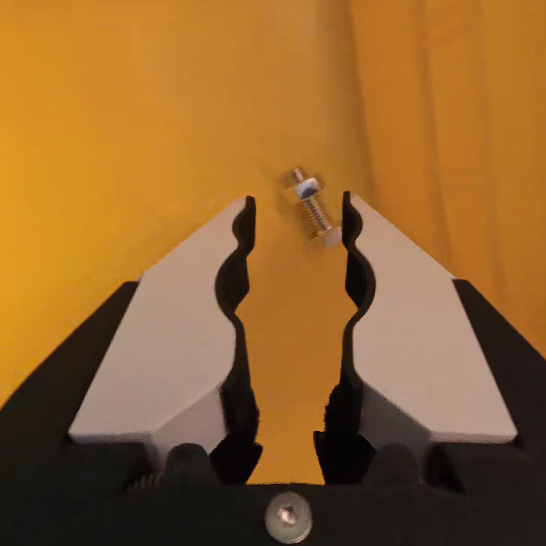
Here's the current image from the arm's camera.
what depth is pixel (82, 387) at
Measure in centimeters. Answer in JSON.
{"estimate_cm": 7.5}
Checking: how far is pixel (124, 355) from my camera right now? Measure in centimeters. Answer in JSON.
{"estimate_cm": 8.0}
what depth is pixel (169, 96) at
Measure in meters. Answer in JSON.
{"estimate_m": 0.167}
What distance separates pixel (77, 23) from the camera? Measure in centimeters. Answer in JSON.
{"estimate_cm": 15.8}
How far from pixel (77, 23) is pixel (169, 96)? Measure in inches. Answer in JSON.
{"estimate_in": 1.7}
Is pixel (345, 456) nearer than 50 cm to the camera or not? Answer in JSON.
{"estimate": true}
